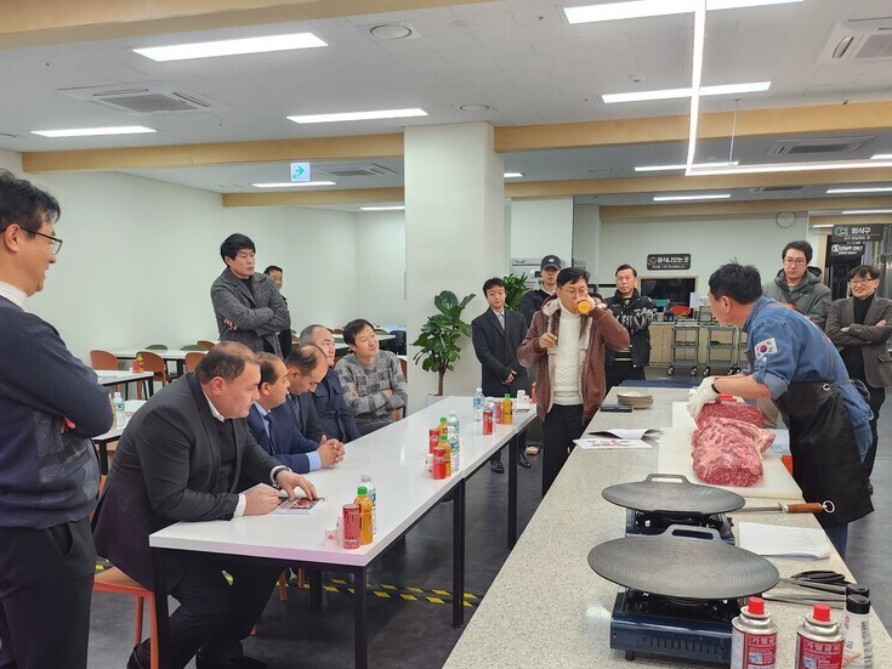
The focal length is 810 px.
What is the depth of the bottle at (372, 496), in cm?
278.4
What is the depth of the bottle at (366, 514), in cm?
261.8
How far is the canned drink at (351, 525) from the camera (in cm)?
264.7
